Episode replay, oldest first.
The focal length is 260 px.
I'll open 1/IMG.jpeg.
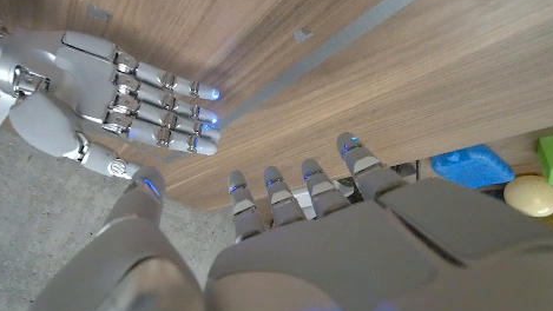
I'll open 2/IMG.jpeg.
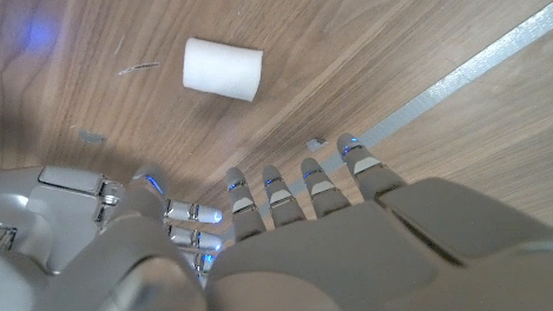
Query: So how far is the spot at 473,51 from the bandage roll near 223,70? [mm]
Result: 176
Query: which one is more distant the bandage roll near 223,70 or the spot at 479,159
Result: spot at 479,159
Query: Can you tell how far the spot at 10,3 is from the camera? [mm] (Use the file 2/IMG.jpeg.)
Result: 162
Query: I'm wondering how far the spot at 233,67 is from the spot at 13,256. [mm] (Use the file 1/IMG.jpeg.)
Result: 662
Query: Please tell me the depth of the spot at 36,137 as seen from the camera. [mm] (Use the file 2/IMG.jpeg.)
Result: 243
